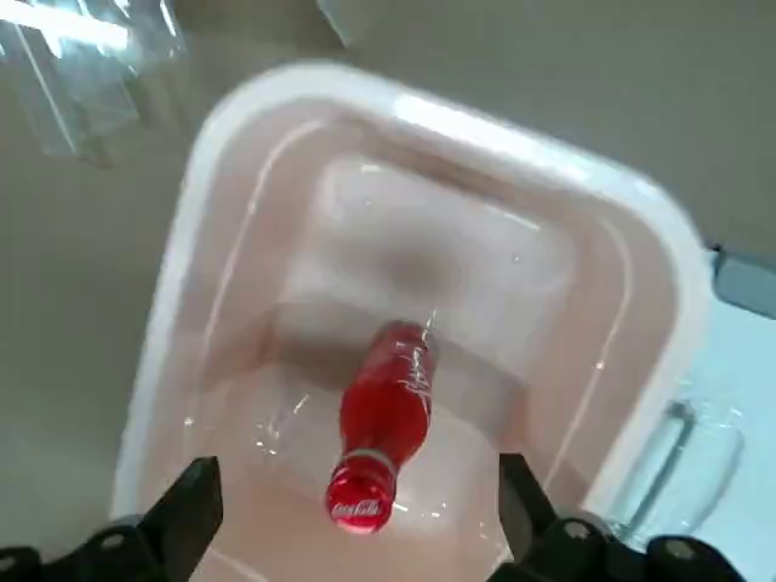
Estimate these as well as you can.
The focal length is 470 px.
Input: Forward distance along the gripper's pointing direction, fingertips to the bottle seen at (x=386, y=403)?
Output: 8.7 centimetres
